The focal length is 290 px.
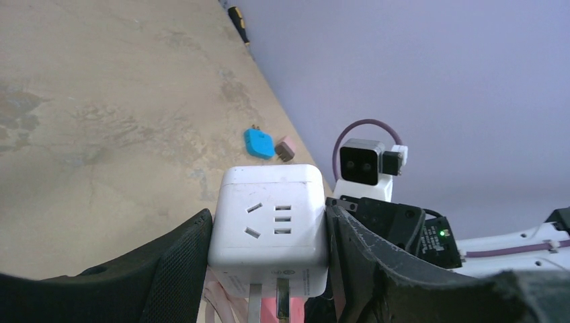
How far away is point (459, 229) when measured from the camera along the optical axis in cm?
67.7

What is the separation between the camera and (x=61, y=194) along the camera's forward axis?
296 millimetres

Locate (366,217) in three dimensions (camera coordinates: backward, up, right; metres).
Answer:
(-0.269, -0.049, 0.072)

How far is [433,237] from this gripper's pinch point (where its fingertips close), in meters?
0.23

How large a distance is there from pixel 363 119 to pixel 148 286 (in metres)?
0.68

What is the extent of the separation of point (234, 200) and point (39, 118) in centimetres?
30.2

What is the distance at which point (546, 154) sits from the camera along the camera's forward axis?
0.56 m

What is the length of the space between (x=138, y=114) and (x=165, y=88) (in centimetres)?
7.8

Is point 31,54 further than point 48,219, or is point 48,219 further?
point 31,54

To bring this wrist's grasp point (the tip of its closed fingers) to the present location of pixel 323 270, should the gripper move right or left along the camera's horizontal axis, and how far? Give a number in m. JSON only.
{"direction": "right", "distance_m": 0.023}

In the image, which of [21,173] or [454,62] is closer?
[21,173]

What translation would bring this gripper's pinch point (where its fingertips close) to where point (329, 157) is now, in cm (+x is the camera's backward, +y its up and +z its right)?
(-62.7, 4.1, 11.4)

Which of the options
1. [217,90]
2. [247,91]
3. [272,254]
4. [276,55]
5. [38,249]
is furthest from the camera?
[276,55]

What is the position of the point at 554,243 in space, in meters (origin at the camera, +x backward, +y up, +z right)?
(-0.339, -0.095, 0.314)

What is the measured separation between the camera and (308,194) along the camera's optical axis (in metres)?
0.15

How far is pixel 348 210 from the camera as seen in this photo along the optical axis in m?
0.29

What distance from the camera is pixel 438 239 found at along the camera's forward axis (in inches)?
11.77

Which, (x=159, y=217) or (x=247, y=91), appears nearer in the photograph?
(x=159, y=217)

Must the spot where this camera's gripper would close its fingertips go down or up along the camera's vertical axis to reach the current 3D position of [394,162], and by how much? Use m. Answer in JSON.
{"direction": "up", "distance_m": 0.026}

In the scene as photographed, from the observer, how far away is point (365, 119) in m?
0.68

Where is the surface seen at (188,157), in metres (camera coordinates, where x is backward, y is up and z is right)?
(-0.441, 0.009, -0.155)

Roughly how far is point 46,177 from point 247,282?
27.8cm

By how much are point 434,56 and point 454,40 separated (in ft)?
0.14

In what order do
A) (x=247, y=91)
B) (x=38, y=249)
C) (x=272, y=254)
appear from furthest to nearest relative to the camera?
(x=247, y=91) > (x=38, y=249) > (x=272, y=254)

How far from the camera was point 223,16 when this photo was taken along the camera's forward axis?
0.70m

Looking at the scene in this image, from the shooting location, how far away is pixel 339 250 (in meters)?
0.13

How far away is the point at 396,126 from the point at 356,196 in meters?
0.43
